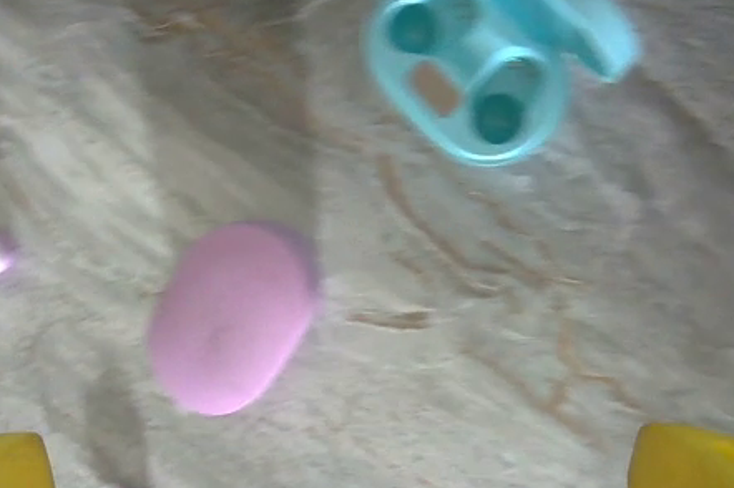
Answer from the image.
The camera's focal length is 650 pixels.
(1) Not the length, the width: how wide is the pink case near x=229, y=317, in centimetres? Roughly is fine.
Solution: roughly 4 cm
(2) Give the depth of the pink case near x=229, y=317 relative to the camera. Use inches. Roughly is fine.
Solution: About 7 in from the camera.
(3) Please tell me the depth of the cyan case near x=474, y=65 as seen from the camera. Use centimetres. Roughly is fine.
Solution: 17 cm or so.
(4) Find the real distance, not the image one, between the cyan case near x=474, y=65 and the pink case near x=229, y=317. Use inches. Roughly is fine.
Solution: About 4 in.
